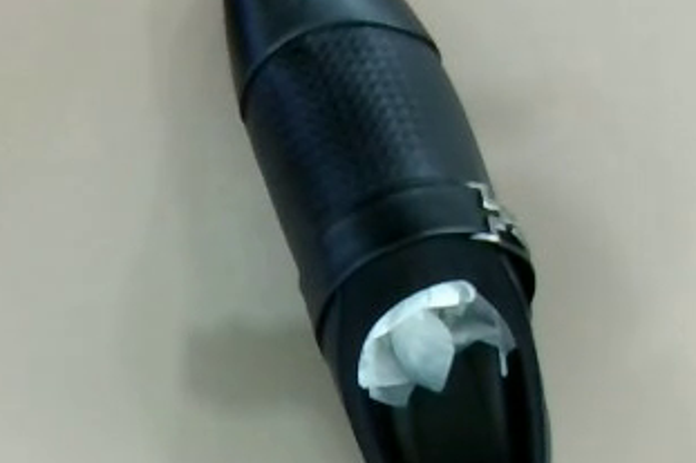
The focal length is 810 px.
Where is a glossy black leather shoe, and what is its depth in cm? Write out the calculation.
Pixel: (365, 148)
Opposite edges: (295, 260), (492, 194)
Apparent size = √((492 − 295)² + (260 − 194)²) = 208 px
Physical size ≈ 7.6 cm
Distance from the camera = focal length × physical size ÷ apparent size = 810 × 7.6 ÷ 208 = 29.6 cm
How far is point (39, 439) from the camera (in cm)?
37.9
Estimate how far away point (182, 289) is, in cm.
35.9
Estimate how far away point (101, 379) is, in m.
0.371
